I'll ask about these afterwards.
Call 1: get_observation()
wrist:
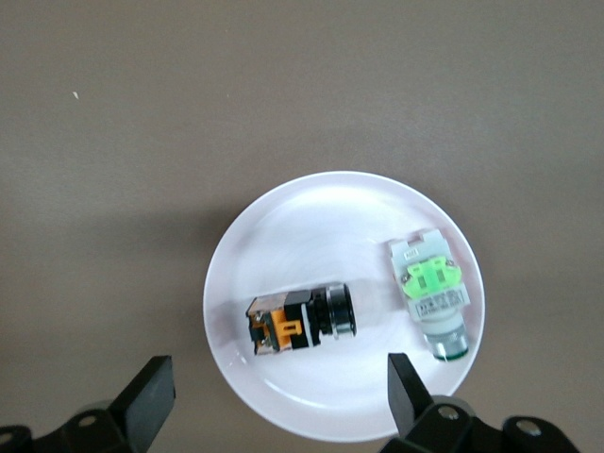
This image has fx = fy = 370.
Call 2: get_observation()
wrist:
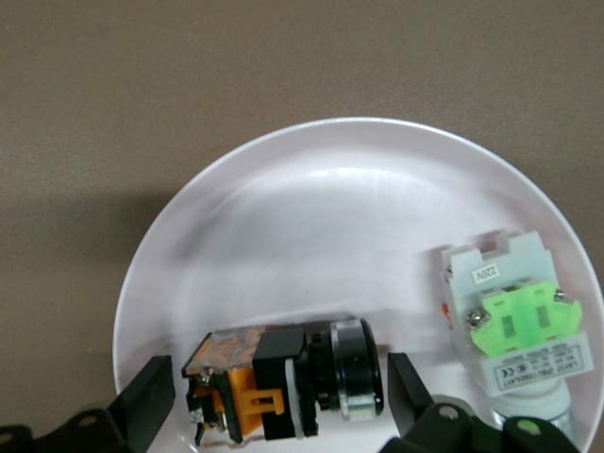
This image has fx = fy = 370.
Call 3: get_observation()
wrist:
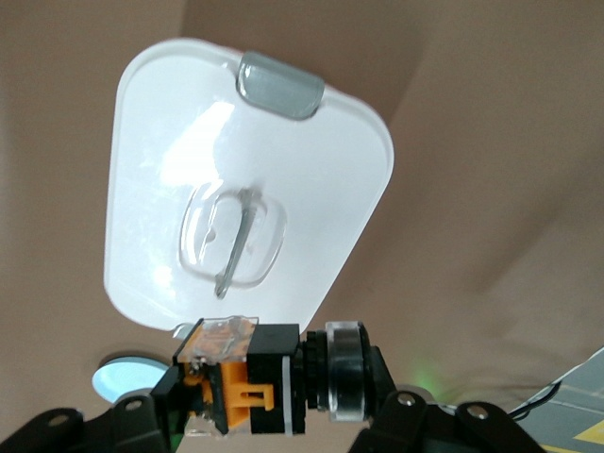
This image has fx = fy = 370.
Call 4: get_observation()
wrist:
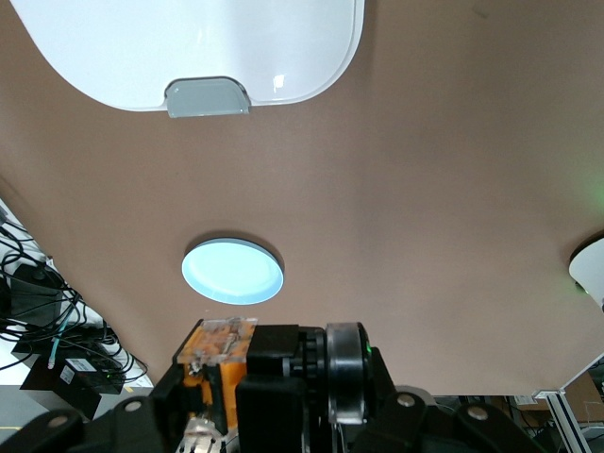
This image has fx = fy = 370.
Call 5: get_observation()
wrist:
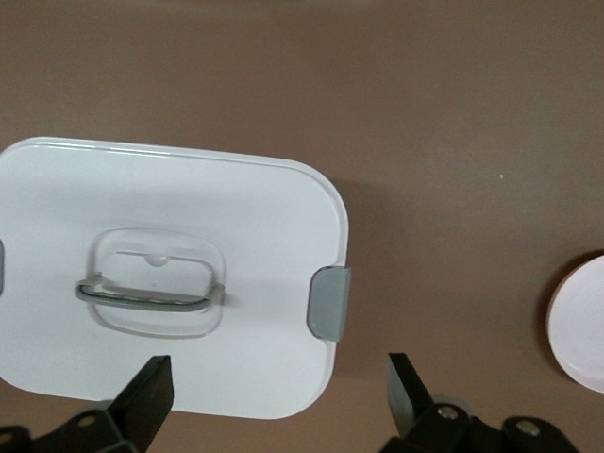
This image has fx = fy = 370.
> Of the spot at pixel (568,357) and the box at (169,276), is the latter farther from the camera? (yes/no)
no
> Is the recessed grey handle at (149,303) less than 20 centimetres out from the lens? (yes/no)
no
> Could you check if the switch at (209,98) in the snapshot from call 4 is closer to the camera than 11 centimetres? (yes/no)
no
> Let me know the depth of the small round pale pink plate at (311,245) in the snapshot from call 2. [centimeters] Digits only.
14.7
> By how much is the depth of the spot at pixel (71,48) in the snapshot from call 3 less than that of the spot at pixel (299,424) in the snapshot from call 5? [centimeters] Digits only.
9.6
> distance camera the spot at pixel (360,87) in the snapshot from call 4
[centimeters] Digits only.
43.1
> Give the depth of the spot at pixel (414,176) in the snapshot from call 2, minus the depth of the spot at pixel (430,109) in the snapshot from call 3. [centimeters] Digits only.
-30.4
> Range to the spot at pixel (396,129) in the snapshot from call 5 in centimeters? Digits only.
45.2
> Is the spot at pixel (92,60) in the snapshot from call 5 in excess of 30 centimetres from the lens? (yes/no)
yes
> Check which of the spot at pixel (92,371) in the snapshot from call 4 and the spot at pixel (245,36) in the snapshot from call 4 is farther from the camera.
spot at pixel (92,371) in the snapshot from call 4
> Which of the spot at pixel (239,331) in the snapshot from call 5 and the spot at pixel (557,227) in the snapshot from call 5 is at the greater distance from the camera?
spot at pixel (557,227) in the snapshot from call 5
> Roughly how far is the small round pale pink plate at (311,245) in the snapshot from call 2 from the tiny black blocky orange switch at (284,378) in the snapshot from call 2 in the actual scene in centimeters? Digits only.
5.1
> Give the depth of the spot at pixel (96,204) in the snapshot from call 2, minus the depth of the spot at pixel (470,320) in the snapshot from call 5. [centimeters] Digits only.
-32.1
